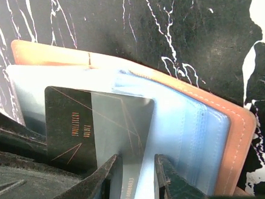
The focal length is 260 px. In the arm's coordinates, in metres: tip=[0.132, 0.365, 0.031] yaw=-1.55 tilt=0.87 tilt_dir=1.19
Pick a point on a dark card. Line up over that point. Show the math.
Dark card: at (75, 127)
Spot straight below the gripper: (136, 159)
Gap right in the picture ≈ -0.022 m
Gap up in the picture ≈ 0.022 m
Picture right, in the arm's axes = (cos(yaw), sin(yaw)) = (cos(-1.55), sin(-1.55)) = (0.021, -1.000)
Picture up, in the arm's axes = (-sin(yaw), cos(yaw)) = (1.000, 0.021)
Move = gap right * picture right + gap up * picture up = -0.022 * (0.021, -1.000) + 0.022 * (1.000, 0.021) = (0.022, 0.022) m
New position = tip + move = (0.132, 0.365) + (0.022, 0.022) = (0.154, 0.387) m
Length of the move = sqrt(0.022^2 + 0.022^2) = 0.031 m
Lined up before the move (within 0.02 m)? 0.031 >= 0.02, so no
